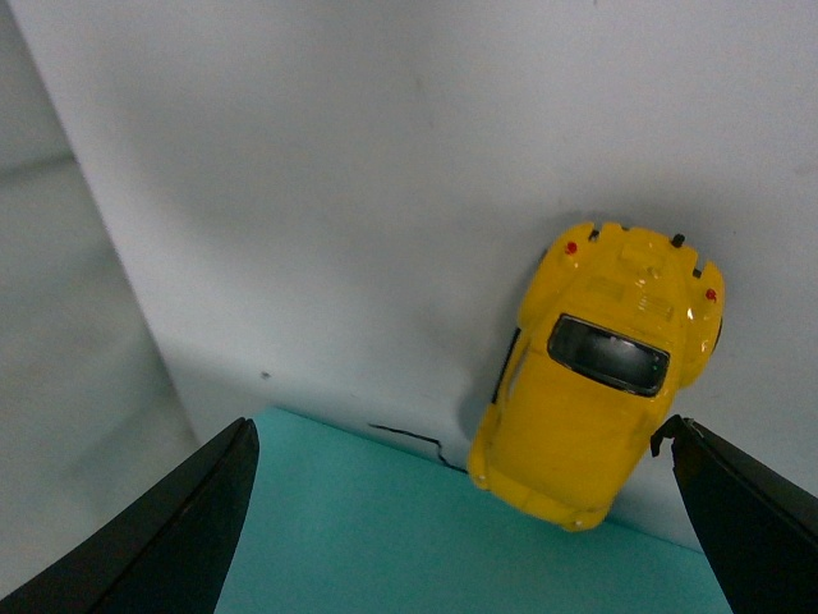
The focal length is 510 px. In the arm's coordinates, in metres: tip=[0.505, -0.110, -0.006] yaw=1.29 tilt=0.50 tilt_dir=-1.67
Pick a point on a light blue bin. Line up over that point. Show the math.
Light blue bin: pixel (422, 537)
Spot straight below the gripper: (511, 330)
Error right in the image ≈ -0.015 m
Error up in the image ≈ -0.086 m
Image right, in the arm's axes = (cos(yaw), sin(yaw)) = (cos(1.29), sin(1.29)) = (0.277, 0.961)
Image up, in the arm's axes = (-sin(yaw), cos(yaw)) = (-0.961, 0.277)
Move = error right * image right + error up * image up = -0.015 * (0.277, 0.961) + (-0.086) * (-0.961, 0.277) = (0.078, -0.038) m
Goal = tip + move = (0.505, -0.110) + (0.078, -0.038) = (0.583, -0.148) m
Distance to move = sqrt(0.078^2 + (-0.038)^2) = 0.087 m
Lined up before the move (within 0.02 m)? 0.087 >= 0.02, so no
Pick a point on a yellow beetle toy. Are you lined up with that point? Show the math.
Yellow beetle toy: pixel (601, 377)
Spot straight below the gripper: (511, 330)
Error right in the image ≈ 0.023 m
Error up in the image ≈ 0.002 m
Image right, in the arm's axes = (cos(yaw), sin(yaw)) = (cos(1.29), sin(1.29)) = (0.277, 0.961)
Image up, in the arm's axes = (-sin(yaw), cos(yaw)) = (-0.961, 0.277)
Move = error right * image right + error up * image up = 0.023 * (0.277, 0.961) + 0.002 * (-0.961, 0.277) = (0.004, 0.023) m
Goal = tip + move = (0.505, -0.110) + (0.004, 0.023) = (0.509, -0.087) m
Distance to move = sqrt(0.004^2 + 0.023^2) = 0.023 m
Lined up (within 0.02 m)? 0.023 >= 0.02, so no
